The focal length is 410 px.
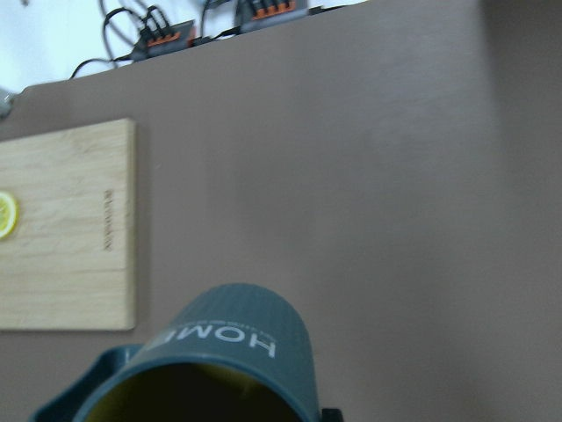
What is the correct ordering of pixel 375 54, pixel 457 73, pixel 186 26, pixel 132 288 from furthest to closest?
pixel 186 26 > pixel 132 288 > pixel 375 54 > pixel 457 73

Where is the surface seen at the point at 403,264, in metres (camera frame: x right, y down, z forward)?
(0.110, 0.050, 0.369)

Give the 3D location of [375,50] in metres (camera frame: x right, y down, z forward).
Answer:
(0.093, -0.159, 0.406)

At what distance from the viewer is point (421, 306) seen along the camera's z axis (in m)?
0.36

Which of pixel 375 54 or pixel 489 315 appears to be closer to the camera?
pixel 489 315

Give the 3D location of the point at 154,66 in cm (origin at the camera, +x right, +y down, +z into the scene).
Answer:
(-15.4, -17.2, 48.8)

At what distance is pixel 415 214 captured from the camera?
37.2 cm

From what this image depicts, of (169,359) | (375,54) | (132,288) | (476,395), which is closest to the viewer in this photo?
(169,359)

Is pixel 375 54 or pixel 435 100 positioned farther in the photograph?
pixel 375 54

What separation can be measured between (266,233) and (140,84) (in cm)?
24.6

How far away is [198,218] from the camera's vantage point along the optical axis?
0.44 m

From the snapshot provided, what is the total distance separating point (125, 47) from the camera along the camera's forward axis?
58.8cm

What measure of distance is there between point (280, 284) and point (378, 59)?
24.4cm

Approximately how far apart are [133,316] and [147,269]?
52 millimetres

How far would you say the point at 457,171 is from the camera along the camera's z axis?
0.37m

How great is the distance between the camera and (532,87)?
0.36 meters

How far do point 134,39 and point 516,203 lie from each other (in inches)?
20.84

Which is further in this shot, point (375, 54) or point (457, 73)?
point (375, 54)

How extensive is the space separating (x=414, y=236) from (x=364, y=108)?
0.13 metres

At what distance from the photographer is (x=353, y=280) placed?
1.250 feet

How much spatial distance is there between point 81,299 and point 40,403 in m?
0.14

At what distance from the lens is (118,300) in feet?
1.44

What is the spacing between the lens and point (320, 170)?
0.41 m
